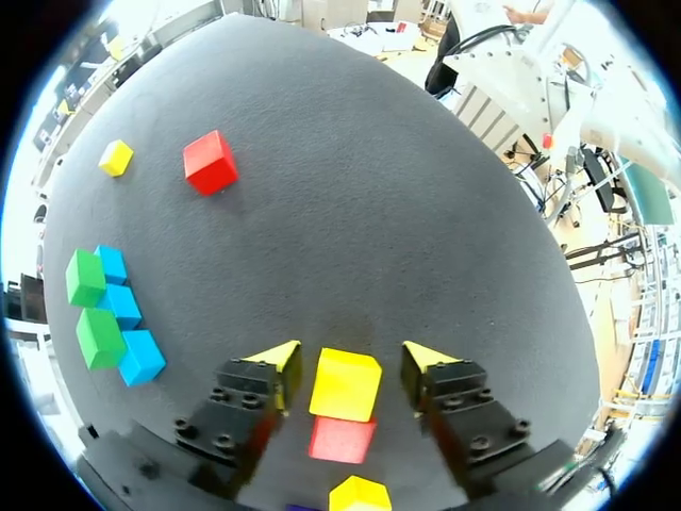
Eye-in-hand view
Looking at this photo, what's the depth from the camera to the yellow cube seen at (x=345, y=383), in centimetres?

Maybe 9.4 cm.

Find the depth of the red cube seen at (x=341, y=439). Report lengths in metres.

About 0.089 m.

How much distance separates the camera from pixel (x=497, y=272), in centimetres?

I'd estimate 14.2 cm.

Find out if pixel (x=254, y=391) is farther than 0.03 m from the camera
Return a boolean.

True

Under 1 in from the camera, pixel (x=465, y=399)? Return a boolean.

False

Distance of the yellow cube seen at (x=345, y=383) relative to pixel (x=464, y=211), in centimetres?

Estimated: 14.0 cm.

